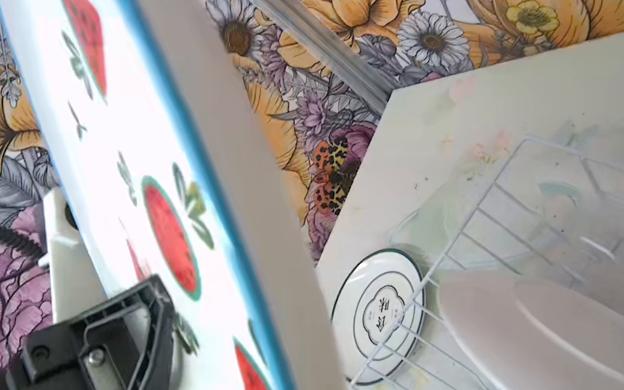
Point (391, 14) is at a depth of 65.8 cm.
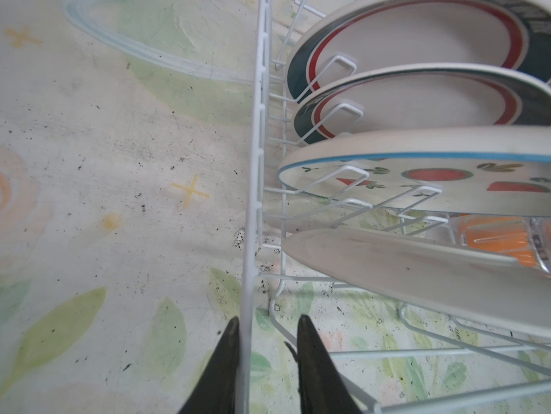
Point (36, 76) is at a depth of 18.3 cm.
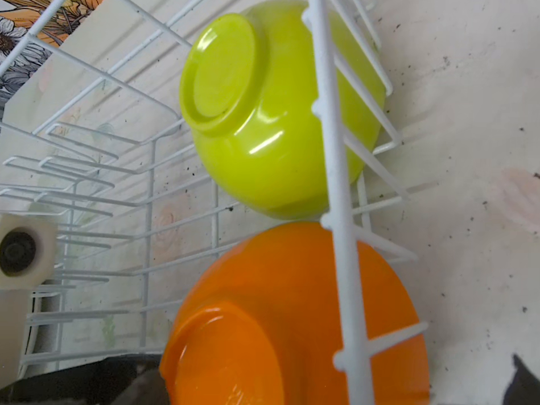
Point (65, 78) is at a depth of 58.8 cm.
